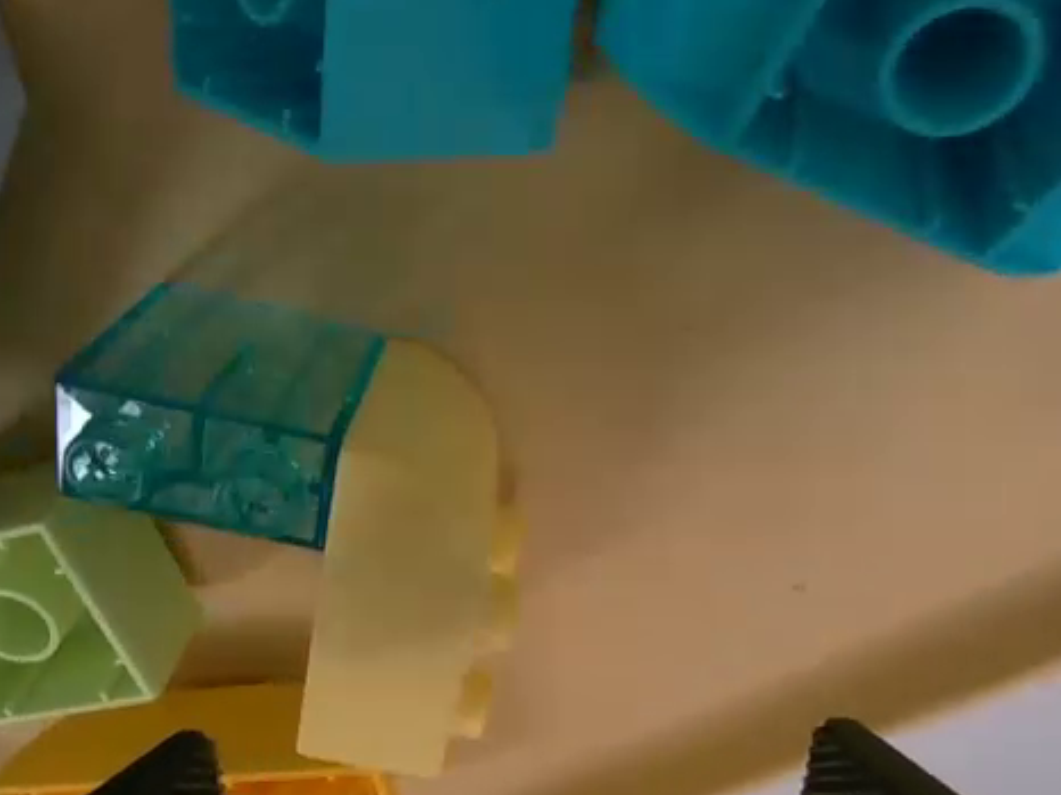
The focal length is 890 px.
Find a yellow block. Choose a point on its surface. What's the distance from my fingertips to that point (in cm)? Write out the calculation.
Where the fingertips would meet: at (515, 777), depth ≈ 9.5 cm
Yellow block: at (417, 595), depth ≈ 10.3 cm
Ahead = object depth - fingertip depth = 10.3 - 9.5 = 0.8 cm
Right of the fingertips ≈ -1.1 cm
Down from the fingertips ≈ -1.8 cm
Distance = sqrt(ahead^2 + right^2 + down^2) = sqrt(0.8^2 + (-1.1)^2 + (-1.8)^2) = 2.3 cm
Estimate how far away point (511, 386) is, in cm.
12.5
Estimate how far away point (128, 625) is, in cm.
12.3
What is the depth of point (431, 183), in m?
0.112
